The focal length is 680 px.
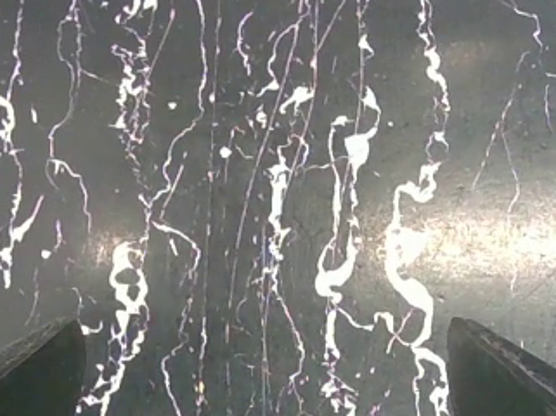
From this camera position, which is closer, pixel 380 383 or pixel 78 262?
pixel 380 383

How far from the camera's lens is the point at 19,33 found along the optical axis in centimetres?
47.4

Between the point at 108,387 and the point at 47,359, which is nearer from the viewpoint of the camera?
the point at 47,359

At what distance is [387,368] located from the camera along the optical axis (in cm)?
36.1

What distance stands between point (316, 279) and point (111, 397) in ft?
0.475

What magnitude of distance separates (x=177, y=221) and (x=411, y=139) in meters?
0.146

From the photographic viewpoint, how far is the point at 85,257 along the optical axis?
42.6cm

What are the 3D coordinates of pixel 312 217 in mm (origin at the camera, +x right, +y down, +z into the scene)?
(20, 6, 388)

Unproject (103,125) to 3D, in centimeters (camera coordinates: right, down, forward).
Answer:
(-11.3, -5.3, 44.0)

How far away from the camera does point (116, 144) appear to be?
435 mm

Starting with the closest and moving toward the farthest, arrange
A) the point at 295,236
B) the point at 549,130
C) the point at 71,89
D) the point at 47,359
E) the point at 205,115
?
1. the point at 47,359
2. the point at 549,130
3. the point at 295,236
4. the point at 205,115
5. the point at 71,89

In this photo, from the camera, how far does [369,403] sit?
14.16 inches

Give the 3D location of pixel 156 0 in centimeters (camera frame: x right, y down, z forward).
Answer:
(-7.8, -13.3, 44.5)

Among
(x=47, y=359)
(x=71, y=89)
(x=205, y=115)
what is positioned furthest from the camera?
(x=71, y=89)

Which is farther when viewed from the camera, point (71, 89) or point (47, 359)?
point (71, 89)

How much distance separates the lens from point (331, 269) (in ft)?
1.245

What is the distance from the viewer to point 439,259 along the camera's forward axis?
364 mm

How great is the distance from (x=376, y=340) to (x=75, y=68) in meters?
0.265

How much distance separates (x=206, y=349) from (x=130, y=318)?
5.4 centimetres

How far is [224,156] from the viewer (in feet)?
1.349

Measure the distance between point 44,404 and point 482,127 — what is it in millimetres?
302

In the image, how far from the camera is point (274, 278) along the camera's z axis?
38.8 cm

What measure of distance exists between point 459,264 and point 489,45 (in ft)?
0.396
